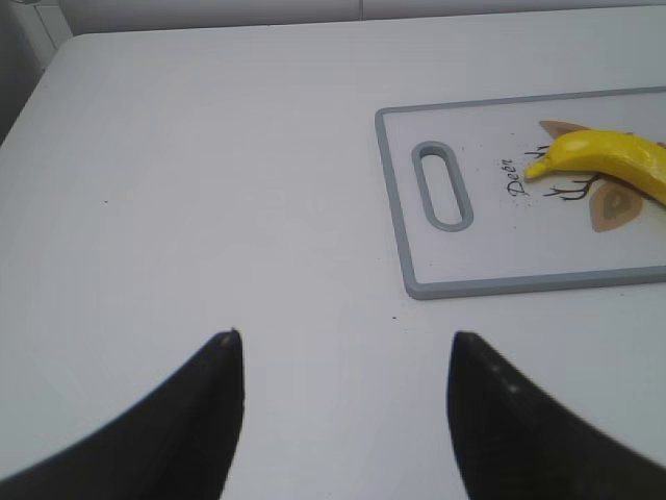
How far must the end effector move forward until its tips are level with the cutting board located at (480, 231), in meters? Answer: 0.298 m in the pointing direction.
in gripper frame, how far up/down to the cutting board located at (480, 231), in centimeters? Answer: It's 7.3 cm down in the gripper's frame.
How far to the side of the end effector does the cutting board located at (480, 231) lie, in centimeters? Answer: Something like 11.6 cm right.
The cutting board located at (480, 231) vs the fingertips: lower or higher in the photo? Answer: In the photo, the cutting board located at (480, 231) appears higher than the fingertips.
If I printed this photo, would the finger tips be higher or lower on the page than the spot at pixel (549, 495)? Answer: In the photo, the finger tips appear higher than the spot at pixel (549, 495).
